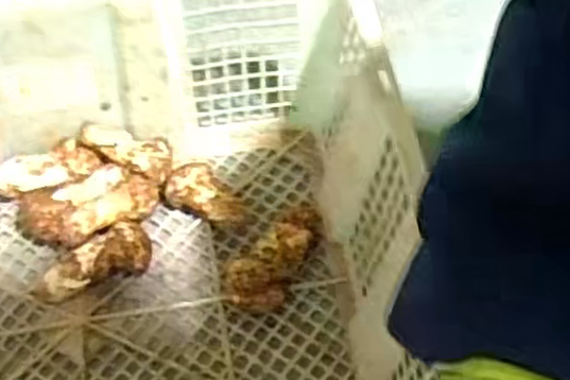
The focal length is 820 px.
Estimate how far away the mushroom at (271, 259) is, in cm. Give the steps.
Edge pixels: (227, 302), (322, 224)
Physical size ≈ 9.3 cm
Apparent size = √((322 - 227)² + (302 - 224)²) = 123 px
Distance from the camera = focal length × physical size / apparent size = 820 × 9.3 / 123 = 62.0 cm
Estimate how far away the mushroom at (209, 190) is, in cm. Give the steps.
Edge pixels: (165, 181), (246, 214)
Physical size ≈ 6.9 cm
Apparent size = √((246 - 165)² + (214 - 181)²) = 87 px
Distance from the camera = focal length × physical size / apparent size = 820 × 6.9 / 87 = 65.0 cm
